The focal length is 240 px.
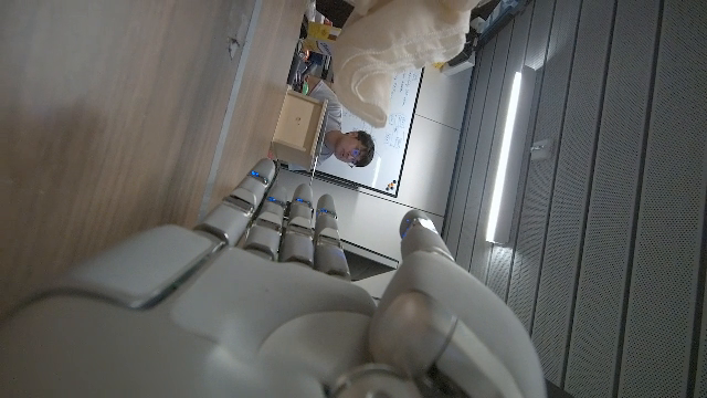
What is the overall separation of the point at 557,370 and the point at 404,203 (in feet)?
4.801

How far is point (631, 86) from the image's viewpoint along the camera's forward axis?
1.219 m

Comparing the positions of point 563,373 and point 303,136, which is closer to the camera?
point 303,136

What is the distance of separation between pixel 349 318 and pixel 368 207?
7.369 feet

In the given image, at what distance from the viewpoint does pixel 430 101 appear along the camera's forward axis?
2.422 m

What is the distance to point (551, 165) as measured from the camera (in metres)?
1.535

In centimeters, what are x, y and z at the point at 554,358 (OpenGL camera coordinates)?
(107.7, -74.5, -128.4)

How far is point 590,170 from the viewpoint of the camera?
1319mm

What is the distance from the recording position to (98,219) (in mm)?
126

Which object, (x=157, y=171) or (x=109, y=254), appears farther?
(x=157, y=171)

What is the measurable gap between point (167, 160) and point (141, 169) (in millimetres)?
25

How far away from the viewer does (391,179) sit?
213.7 centimetres

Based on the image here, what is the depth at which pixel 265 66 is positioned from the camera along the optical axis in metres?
0.352

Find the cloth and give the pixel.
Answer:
[403,40]

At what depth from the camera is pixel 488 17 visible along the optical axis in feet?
7.671

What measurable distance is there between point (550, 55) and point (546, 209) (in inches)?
40.61

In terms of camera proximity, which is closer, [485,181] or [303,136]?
[303,136]

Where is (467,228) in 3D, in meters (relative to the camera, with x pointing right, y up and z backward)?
(1.027, -0.186, -2.111)
